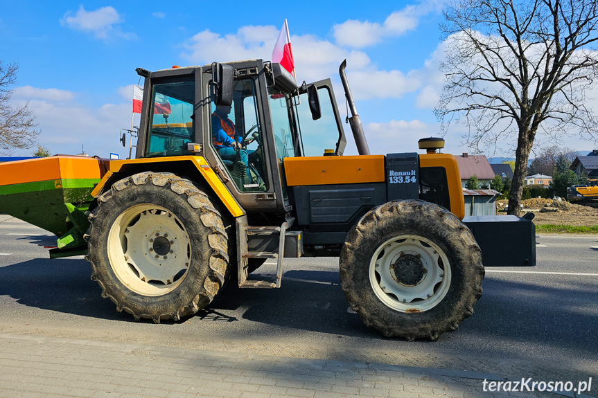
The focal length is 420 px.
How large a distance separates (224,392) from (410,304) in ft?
6.40

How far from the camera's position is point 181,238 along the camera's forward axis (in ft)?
14.9

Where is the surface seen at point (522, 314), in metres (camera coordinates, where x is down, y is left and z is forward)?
(1.26, -2.44, 4.58)

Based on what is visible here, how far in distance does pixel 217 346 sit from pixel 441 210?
240 cm

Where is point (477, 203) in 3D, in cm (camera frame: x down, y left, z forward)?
(13, -569, 1334)

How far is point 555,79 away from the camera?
14148mm

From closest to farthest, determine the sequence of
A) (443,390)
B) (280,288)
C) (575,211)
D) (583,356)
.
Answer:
(443,390)
(583,356)
(280,288)
(575,211)

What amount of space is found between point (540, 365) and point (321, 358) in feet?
5.70

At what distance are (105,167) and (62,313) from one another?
1988mm

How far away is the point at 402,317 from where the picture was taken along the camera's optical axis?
3.81 m

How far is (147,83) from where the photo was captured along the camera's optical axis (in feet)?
15.6

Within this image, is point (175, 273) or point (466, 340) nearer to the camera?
point (466, 340)

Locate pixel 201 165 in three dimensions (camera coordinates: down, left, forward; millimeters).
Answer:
(-360, 1037, 4449)

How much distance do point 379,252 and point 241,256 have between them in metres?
1.41

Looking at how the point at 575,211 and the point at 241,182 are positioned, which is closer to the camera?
the point at 241,182

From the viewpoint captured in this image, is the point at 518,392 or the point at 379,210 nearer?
the point at 518,392

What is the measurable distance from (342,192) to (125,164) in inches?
96.3

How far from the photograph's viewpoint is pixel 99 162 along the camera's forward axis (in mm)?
5656

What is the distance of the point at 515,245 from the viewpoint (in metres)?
4.28

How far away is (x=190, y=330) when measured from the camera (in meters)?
4.23

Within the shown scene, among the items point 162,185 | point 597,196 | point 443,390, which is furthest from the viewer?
point 597,196

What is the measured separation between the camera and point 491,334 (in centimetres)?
400

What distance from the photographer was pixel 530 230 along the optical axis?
423 centimetres
